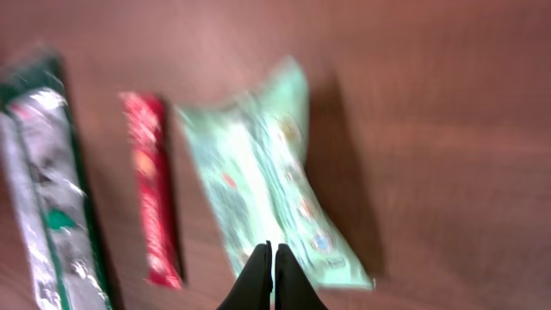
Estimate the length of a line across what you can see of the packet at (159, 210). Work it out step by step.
Actual size ≈ 15.6 cm
Endpoints: (141, 94), (172, 288)
Apparent size = sqrt((172 - 141)^2 + (288 - 94)^2) = 196 px
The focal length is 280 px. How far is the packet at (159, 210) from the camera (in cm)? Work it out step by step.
Depth = focal length * actual size / apparent size = 280 * 15.6 / 196 = 22.3 cm
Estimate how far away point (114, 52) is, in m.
0.225
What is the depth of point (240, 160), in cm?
17.6
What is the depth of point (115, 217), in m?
0.258
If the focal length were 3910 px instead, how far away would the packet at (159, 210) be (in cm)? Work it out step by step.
Depth = focal length * actual size / apparent size = 3910 * 15.6 / 196 = 311.2 cm
